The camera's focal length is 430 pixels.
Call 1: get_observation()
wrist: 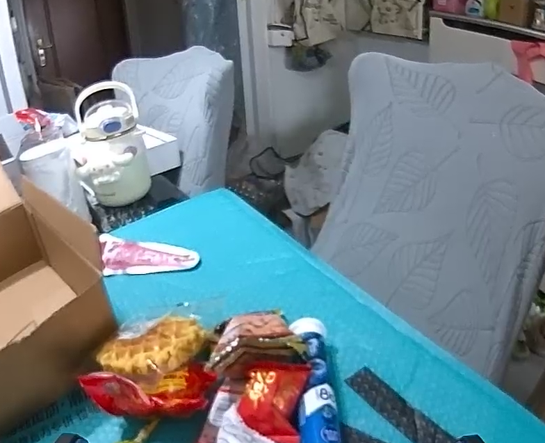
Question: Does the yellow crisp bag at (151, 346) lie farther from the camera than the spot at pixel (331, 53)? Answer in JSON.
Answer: {"result": false}

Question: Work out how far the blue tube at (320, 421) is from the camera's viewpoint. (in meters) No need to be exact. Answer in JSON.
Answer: {"result_m": 0.26}

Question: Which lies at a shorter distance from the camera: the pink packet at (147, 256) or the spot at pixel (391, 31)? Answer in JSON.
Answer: {"result": "pink packet at (147, 256)"}

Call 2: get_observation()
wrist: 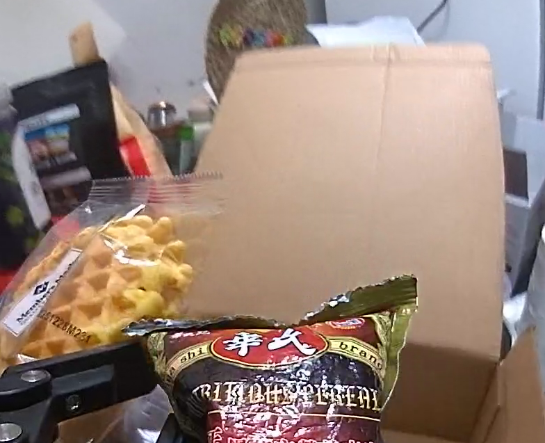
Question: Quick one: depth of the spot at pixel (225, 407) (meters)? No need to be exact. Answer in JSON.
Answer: {"result_m": 0.08}

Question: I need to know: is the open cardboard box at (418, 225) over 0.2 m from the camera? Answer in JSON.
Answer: {"result": true}

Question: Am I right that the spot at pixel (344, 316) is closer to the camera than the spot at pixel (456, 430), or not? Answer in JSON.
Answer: {"result": true}

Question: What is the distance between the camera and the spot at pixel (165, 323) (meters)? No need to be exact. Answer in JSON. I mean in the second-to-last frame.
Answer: {"result_m": 0.33}

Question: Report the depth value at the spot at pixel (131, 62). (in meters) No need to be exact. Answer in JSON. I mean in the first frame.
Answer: {"result_m": 0.93}

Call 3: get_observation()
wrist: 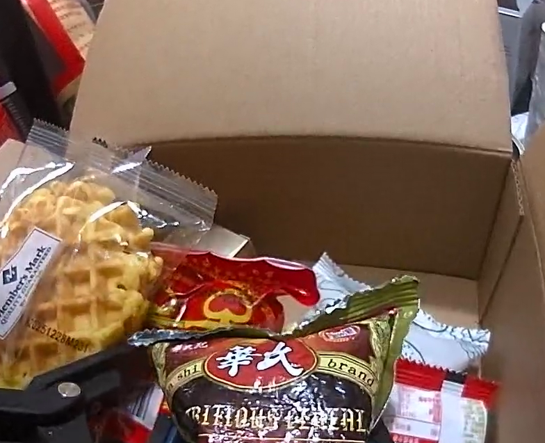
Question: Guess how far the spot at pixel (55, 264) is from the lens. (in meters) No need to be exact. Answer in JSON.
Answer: {"result_m": 0.14}

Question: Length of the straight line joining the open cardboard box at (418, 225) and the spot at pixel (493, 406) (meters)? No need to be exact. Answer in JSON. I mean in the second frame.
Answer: {"result_m": 0.12}

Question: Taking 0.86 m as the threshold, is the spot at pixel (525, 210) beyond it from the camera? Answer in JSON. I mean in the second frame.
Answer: {"result": false}

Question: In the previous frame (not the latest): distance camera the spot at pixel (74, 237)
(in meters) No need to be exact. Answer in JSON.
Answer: {"result_m": 0.16}

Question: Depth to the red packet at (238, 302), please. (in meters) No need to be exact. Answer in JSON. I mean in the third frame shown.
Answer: {"result_m": 0.16}

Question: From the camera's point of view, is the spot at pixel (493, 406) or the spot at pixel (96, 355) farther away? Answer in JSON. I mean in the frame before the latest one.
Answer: {"result": "spot at pixel (493, 406)"}

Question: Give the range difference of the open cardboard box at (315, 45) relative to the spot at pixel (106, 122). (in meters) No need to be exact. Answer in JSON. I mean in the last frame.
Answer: {"result_m": -0.03}

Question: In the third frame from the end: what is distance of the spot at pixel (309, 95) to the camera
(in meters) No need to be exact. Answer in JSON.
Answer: {"result_m": 2.25}

